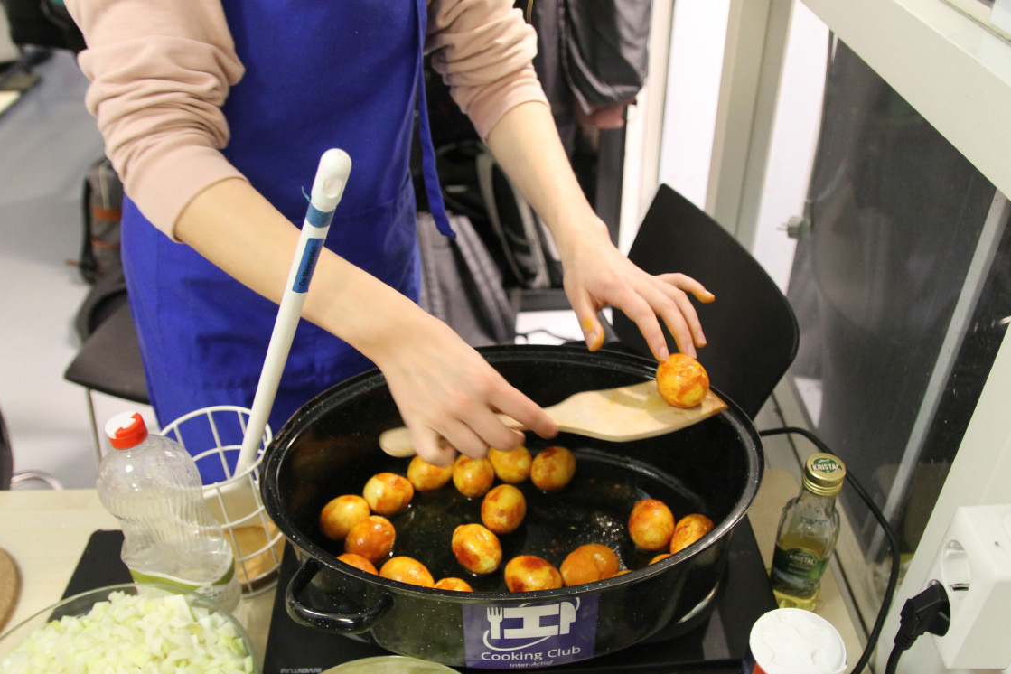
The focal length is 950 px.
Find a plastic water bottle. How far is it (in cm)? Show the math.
Location: (163, 513)
Opposite edges: (111, 418), (226, 610)
Size in pixels = √((226 - 111)² + (610 - 418)²) = 224 px
Real size ≈ 16.5 cm
Depth = focal length × real size / size in pixels = 950 × 16.5 / 224 = 70.0 cm
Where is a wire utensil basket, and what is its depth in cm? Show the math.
Location: (233, 489)
Opposite edges: (203, 408), (269, 588)
Size in pixels = √((269 - 203)² + (588 - 408)²) = 192 px
Real size ≈ 16.1 cm
Depth = focal length × real size / size in pixels = 950 × 16.1 / 192 = 79.7 cm
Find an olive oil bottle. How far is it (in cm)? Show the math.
Location: (808, 534)
Opposite edges: (789, 606), (828, 454)
Size in pixels = √((828 - 789)² + (606 - 454)²) = 157 px
Real size ≈ 12.0 cm
Depth = focal length × real size / size in pixels = 950 × 12.0 / 157 = 72.6 cm
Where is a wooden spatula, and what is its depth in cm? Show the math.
Location: (598, 417)
Opposite edges: (379, 441), (724, 404)
Size in pixels = √((724 - 379)² + (441 - 404)²) = 347 px
Real size ≈ 27.2 cm
Depth = focal length × real size / size in pixels = 950 × 27.2 / 347 = 74.5 cm
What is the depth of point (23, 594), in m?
0.76
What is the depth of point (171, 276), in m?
0.91
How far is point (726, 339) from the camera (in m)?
0.95
